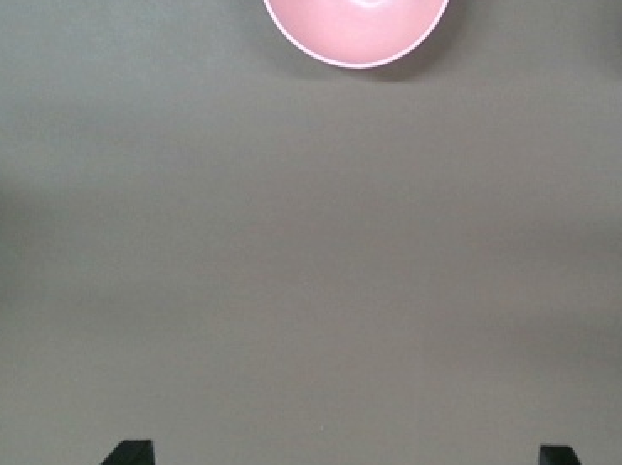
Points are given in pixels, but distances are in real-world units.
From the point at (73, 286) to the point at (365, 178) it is 27.2 cm.
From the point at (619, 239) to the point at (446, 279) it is 14.3 cm.
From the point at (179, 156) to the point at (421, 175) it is 19.9 cm.
